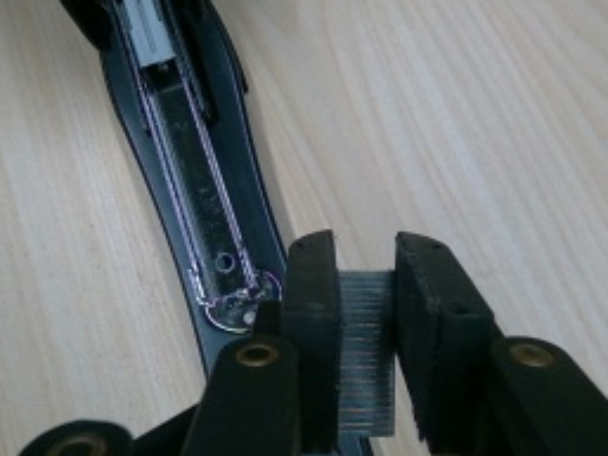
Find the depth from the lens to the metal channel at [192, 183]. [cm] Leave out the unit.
18.5
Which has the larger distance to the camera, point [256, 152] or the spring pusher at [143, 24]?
point [256, 152]
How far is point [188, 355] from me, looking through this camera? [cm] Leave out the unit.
19.5
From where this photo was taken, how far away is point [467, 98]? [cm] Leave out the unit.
21.4
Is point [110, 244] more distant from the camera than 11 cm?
yep
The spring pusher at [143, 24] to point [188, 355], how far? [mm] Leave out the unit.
120
